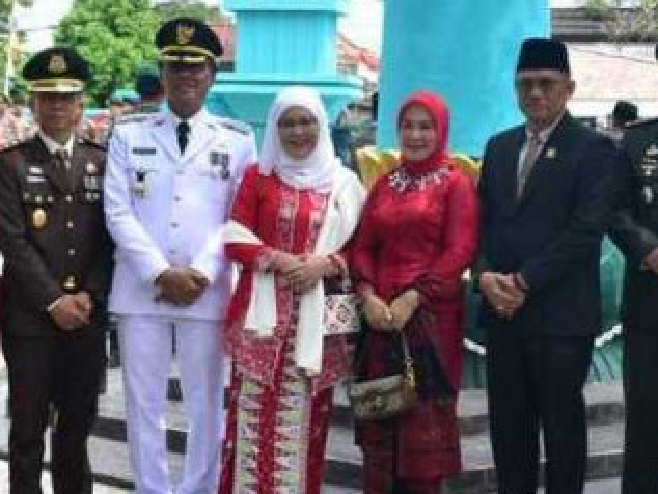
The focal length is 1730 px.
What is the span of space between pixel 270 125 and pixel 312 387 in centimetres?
91

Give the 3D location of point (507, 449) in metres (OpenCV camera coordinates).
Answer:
(0.60, 0.68, 5.84)

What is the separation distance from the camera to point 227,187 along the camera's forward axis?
20.0ft

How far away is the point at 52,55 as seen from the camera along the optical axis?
19.8 ft

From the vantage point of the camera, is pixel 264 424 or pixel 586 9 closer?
pixel 264 424

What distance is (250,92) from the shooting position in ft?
57.6

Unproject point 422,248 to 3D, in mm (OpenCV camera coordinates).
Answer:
(313, 3, 5772)

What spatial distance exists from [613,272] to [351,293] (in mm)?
2451

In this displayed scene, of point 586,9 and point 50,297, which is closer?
point 50,297

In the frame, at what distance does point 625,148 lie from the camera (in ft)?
18.8

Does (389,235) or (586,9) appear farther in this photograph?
(586,9)

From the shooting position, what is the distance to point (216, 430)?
6129mm

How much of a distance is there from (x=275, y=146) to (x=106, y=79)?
40500 mm

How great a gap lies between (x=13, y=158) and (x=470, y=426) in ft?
7.69

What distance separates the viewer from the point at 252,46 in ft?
59.3

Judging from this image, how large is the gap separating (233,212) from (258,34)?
1232 centimetres

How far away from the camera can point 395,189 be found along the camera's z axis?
5.84 m

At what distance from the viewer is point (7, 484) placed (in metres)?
7.32

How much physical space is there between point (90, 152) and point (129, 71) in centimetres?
4080

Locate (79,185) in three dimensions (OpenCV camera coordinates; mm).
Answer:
(-865, -214, 6079)

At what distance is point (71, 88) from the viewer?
237 inches
